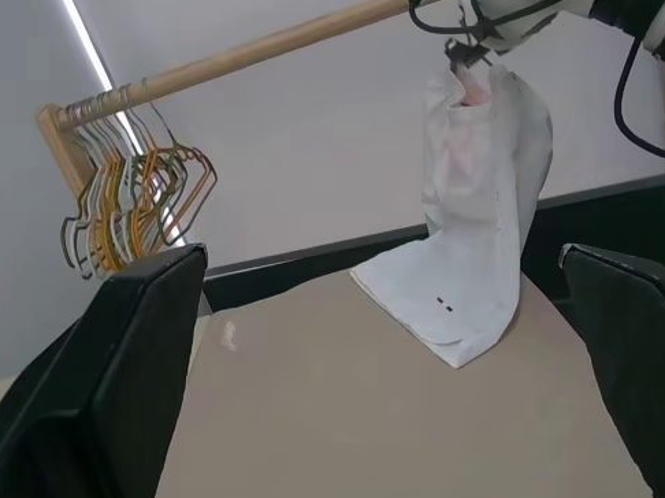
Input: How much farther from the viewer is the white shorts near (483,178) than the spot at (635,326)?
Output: About 19.0 in.
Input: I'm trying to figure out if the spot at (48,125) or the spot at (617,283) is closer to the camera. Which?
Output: The spot at (617,283).
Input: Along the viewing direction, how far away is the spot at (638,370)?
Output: About 3.2 in.
